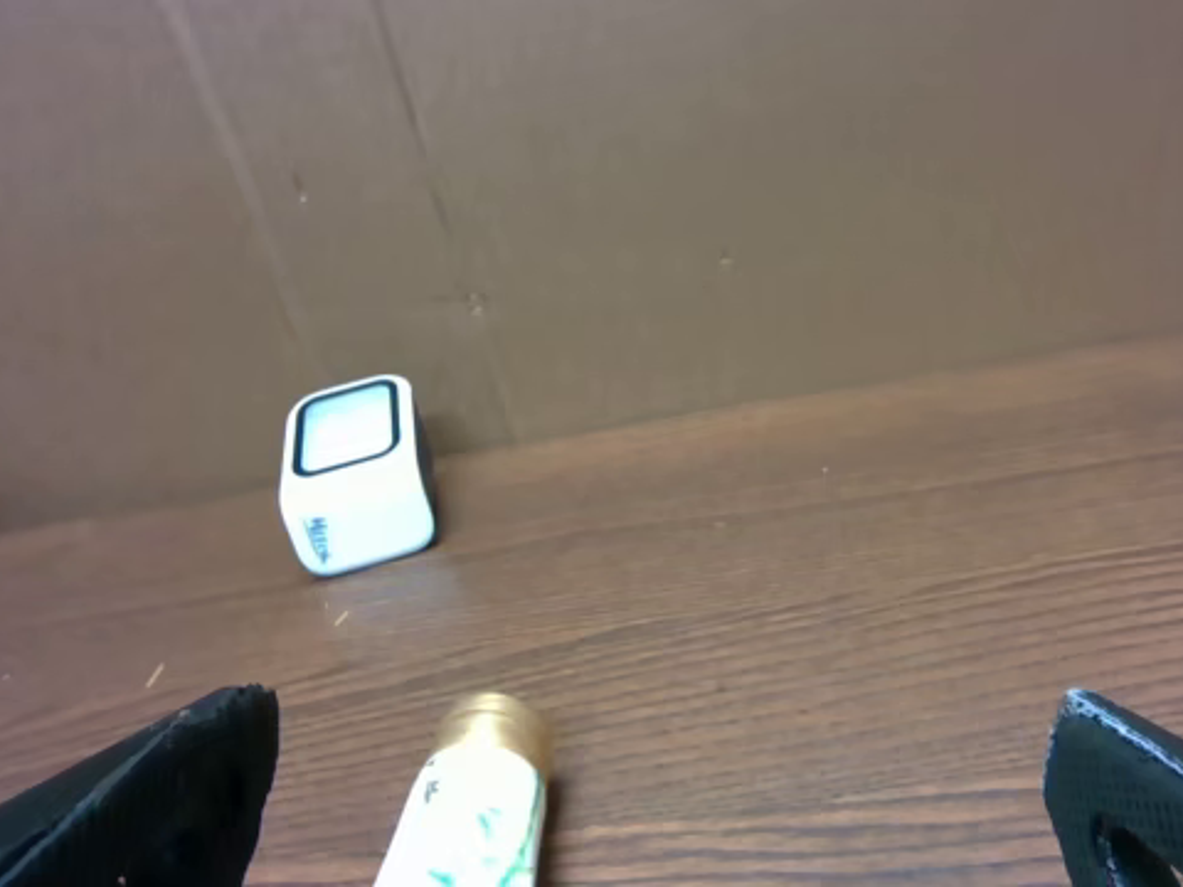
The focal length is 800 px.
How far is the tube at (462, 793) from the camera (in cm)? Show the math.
True size: about 4.8 cm
Edges: (412, 786), (544, 805)
Size in pixels = sqrt((544 - 412)^2 + (805 - 786)^2) = 133 px
Distance from the camera = focal length * true size / size in pixels = 800 * 4.8 / 133 = 28.9 cm
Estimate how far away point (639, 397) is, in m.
0.652
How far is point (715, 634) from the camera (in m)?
0.400
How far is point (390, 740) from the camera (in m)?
0.376
